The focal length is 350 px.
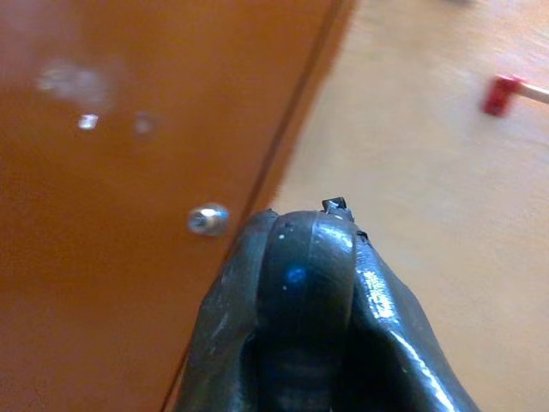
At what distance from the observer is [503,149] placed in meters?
0.514

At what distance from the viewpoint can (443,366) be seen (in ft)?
0.185

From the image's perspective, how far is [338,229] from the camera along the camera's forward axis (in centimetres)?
6.4

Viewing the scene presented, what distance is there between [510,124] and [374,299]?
0.570 metres

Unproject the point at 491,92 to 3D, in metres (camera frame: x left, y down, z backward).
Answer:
(-0.317, -0.161, -0.508)

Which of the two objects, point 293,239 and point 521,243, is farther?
point 521,243

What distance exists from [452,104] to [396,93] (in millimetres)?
81

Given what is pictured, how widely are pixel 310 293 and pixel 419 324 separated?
2.1cm

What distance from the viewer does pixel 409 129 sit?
20.82 inches

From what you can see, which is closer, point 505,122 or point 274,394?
point 274,394

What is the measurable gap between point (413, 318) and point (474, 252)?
555 millimetres

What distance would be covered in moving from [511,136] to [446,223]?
0.510ft

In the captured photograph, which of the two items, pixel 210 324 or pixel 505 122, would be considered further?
pixel 505 122

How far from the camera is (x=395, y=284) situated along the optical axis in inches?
2.69

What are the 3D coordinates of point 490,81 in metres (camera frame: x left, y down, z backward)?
(-0.314, -0.177, -0.507)

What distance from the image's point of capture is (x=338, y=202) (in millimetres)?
90

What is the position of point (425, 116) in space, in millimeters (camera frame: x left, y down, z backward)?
(-225, -129, -522)

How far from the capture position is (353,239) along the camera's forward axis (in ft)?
0.213

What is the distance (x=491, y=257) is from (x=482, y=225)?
0.051 meters

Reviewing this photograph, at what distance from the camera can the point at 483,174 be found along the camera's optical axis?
0.522 m

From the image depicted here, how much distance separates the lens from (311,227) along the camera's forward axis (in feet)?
0.206
